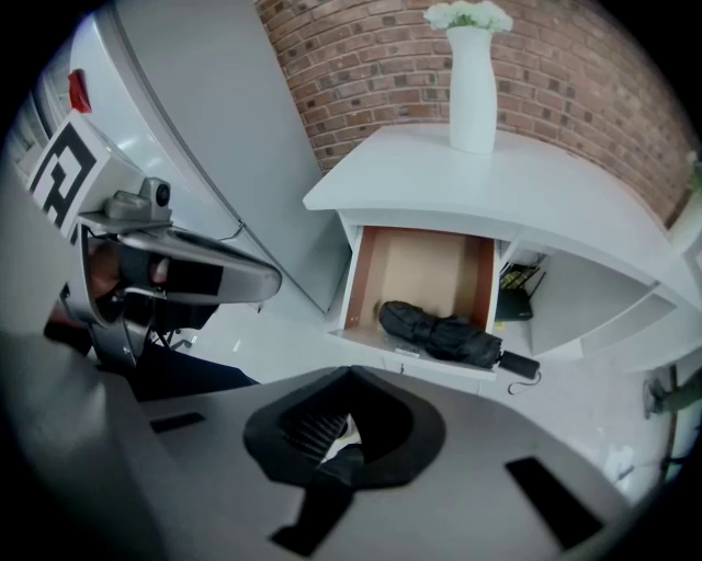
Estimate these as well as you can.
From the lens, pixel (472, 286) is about 0.33 m away.
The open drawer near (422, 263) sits 0.38 m from the camera.
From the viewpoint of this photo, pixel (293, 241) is 0.59 m away.
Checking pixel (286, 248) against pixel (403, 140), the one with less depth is pixel (403, 140).
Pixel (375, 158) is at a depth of 0.27 m.
